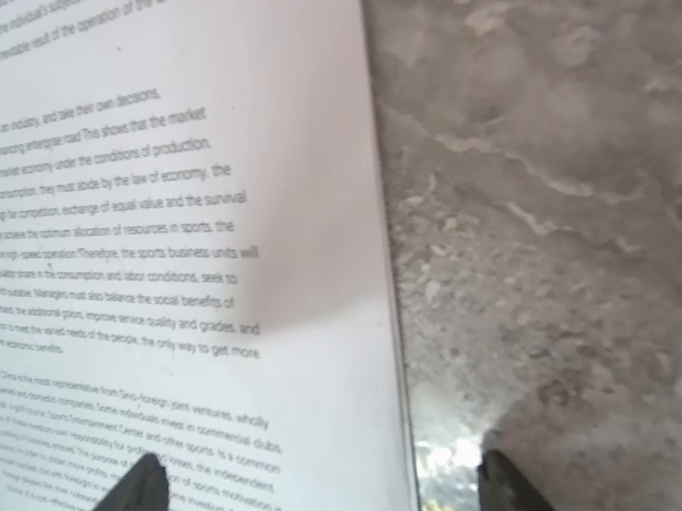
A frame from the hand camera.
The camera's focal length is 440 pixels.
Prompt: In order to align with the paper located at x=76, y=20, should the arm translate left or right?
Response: The paper located at x=76, y=20? left.

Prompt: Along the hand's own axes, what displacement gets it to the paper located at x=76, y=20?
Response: Shift 6.4 centimeters left, 8.0 centimeters up and 6.7 centimeters forward.

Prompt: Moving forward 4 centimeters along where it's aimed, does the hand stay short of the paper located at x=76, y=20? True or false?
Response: True

